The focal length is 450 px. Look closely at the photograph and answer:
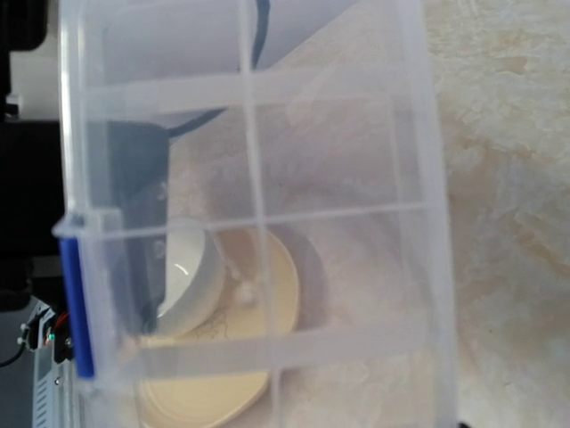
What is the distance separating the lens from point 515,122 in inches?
14.26

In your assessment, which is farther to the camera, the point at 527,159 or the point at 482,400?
the point at 527,159

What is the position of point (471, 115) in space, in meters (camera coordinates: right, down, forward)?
(0.176, -0.091, 0.395)

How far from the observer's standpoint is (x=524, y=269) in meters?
0.284

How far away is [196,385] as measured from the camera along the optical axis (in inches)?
14.46

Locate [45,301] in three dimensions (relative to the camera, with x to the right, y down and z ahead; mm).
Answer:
(-300, 112, 536)

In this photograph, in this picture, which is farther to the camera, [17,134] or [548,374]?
[548,374]

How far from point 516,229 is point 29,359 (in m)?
0.579

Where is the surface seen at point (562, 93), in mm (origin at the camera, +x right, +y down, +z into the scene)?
(246, -106, 352)

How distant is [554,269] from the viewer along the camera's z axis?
0.892 ft

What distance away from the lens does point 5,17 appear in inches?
4.87

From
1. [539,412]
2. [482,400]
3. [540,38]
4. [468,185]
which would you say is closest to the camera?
[539,412]

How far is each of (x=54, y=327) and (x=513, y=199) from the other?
540 millimetres

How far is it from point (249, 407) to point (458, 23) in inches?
18.40

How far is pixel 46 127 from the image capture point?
5.62 inches

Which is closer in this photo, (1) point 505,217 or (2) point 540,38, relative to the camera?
(1) point 505,217

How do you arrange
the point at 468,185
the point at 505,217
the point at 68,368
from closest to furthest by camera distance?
1. the point at 505,217
2. the point at 468,185
3. the point at 68,368

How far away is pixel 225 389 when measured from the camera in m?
0.345

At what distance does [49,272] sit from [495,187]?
1.026 ft

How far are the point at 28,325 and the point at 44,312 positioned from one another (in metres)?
0.032

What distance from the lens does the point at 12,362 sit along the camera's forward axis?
21.86 inches

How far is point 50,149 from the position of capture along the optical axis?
14.6 centimetres
